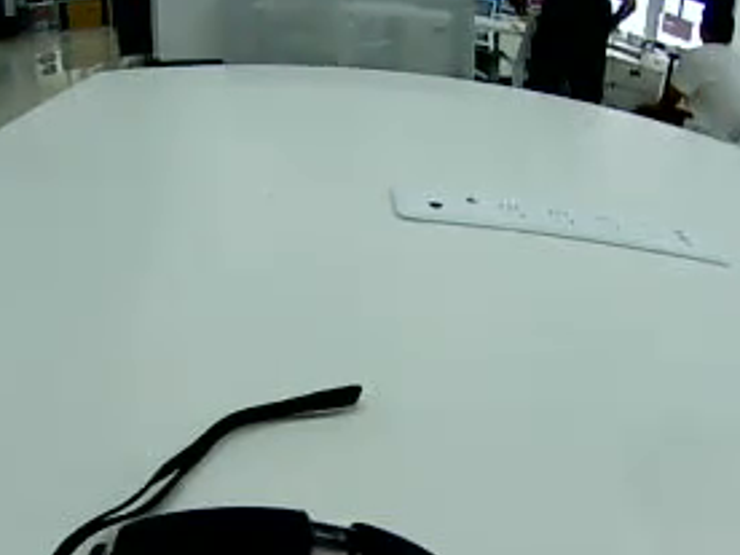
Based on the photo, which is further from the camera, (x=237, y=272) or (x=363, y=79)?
(x=363, y=79)

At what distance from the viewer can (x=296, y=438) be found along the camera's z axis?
222 millimetres

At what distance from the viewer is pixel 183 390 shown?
9.38 inches

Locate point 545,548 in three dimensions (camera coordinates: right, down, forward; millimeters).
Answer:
(68, 97, 186)

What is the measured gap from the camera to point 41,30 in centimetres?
512.2

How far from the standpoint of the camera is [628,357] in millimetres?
297

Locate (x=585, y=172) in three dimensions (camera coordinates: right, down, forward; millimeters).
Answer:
(235, -119, 583)

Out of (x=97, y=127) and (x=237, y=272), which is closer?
(x=237, y=272)

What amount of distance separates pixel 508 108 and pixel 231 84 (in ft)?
1.314

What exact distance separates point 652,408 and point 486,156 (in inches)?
14.32

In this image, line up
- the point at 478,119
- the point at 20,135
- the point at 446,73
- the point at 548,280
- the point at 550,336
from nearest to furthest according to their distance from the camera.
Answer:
1. the point at 550,336
2. the point at 548,280
3. the point at 20,135
4. the point at 478,119
5. the point at 446,73

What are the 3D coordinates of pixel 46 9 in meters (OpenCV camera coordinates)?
(-3.379, -3.154, 5.069)

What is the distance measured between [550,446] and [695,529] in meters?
0.078

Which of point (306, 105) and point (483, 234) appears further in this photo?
point (306, 105)

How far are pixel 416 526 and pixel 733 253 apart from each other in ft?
1.472

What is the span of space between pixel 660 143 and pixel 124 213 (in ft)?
2.578

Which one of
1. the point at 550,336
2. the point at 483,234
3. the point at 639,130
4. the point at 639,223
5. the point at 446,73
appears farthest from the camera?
the point at 446,73

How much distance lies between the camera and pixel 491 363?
27.8cm

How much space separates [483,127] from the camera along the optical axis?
67.8cm

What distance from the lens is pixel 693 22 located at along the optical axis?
15.333 feet

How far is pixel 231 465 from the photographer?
20.5cm

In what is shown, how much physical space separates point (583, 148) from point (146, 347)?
59.5 cm

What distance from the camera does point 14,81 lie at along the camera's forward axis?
3876 millimetres
